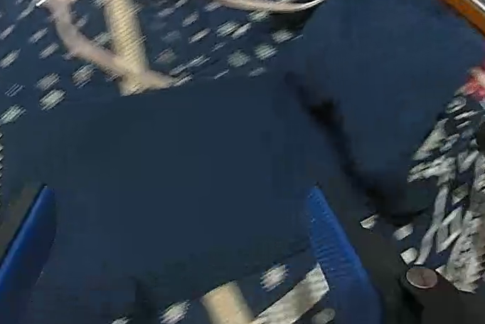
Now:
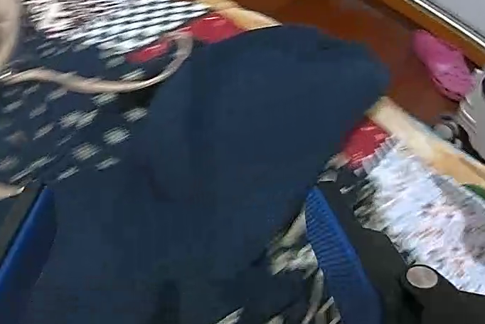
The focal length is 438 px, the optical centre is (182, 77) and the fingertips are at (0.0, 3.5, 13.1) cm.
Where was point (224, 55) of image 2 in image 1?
out of view
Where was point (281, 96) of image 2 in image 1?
[411, 39]
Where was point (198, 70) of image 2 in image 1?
[339, 7]
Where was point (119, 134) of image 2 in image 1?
[268, 50]
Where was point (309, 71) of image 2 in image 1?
[432, 24]
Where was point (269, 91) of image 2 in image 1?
[401, 33]
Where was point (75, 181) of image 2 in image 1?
[227, 83]
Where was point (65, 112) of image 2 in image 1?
[221, 22]
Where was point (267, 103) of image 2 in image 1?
[399, 43]
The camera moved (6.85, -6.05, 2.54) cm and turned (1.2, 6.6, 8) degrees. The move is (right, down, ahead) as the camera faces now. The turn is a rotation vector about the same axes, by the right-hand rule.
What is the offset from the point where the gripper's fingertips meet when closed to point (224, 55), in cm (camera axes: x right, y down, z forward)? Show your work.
Match in image 1: out of view, so can't triangulate
Depth by eye ≈ 32.6 cm
Right of the camera = (x - centre x) × depth / focal length = (224 - 182) × 32.6 / 438 = 3.1 cm
Down from the camera = (y - centre y) × depth / focal length = (55 - 77) × 32.6 / 438 = -1.6 cm
Offset = (right, down, depth) - fingertips = (3.1, -1.6, 32.6) - (0.0, 3.5, 13.1) = (3.1, -5.1, 19.5) cm
Between the fingers? no
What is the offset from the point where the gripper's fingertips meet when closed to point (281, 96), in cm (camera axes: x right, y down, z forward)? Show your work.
Match in image 1: (411, 39)
Lens distortion: too large to triangulate
Depth by eye ≈ 30.4 cm
Right of the camera ≈ 7.0 cm
Down from the camera ≈ 1.4 cm
Offset = (right, down, depth) - fingertips = (7.0, 1.4, 30.4) - (0.0, 3.5, 13.1) = (7.0, -2.1, 17.3) cm
Between the fingers? no
